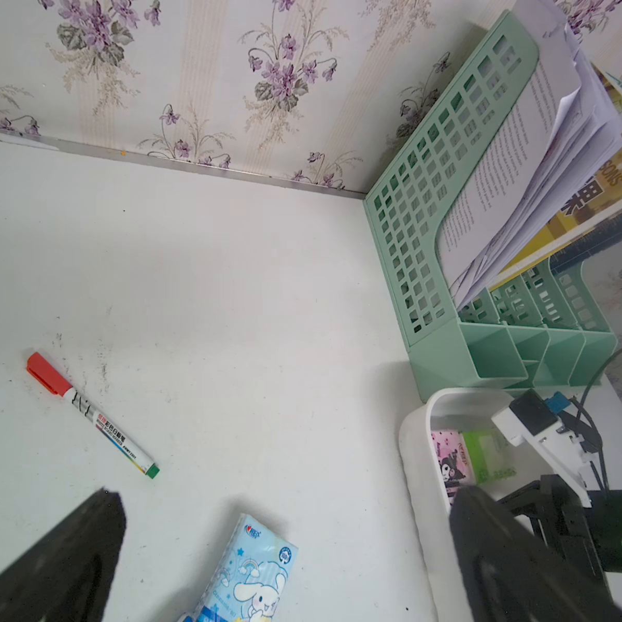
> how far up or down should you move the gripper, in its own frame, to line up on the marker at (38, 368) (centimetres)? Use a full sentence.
The up/down move of the end effector in its own frame that lines it up with the marker at (38, 368) is 8.9 centimetres down.
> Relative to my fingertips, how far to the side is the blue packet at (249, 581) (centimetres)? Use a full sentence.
For the fingers to line up with the blue packet at (249, 581), the hand should shift 3.1 centimetres left.
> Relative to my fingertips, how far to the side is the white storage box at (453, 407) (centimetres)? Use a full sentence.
For the fingers to line up with the white storage box at (453, 407), the hand should shift 18.9 centimetres right.
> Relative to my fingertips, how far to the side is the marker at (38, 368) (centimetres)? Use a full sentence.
For the fingers to line up with the marker at (38, 368), the hand should shift 21.3 centimetres left.
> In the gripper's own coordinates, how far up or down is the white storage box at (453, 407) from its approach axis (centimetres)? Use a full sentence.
The up/down offset of the white storage box at (453, 407) from the tool axis, in the end effector's frame, is 19.2 centimetres down.
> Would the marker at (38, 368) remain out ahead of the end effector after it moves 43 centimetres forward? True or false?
false
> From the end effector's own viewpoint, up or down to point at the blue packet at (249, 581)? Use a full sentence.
Seen from the hand camera, aiming at the blue packet at (249, 581) calls for a shift down.
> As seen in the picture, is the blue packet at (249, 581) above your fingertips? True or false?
False.
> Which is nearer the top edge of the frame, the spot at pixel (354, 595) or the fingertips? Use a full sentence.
The fingertips are nearer the top of the frame than the spot at pixel (354, 595).
